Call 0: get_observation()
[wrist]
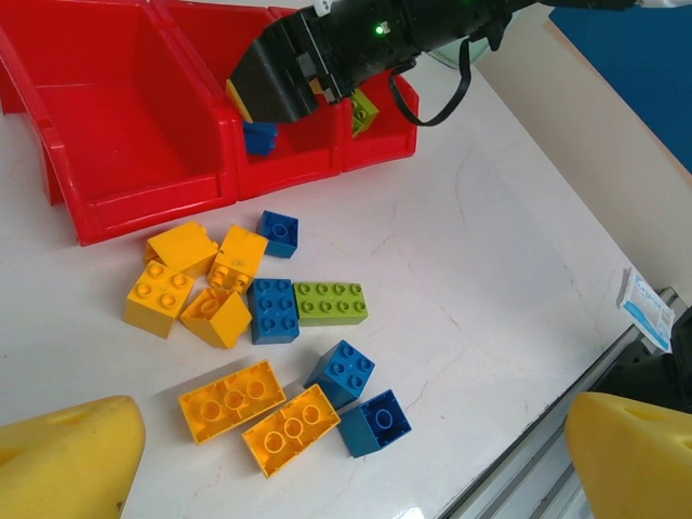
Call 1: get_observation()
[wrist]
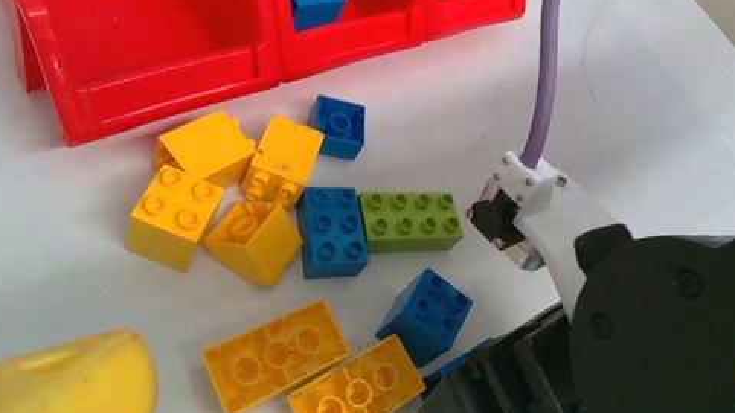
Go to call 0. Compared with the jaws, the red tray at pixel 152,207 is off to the left.
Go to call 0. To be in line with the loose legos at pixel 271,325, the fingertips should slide 5.8 cm left.
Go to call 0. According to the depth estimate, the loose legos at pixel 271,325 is 31.4 cm from the camera.
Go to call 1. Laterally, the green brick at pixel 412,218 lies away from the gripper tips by 2.1 cm left.
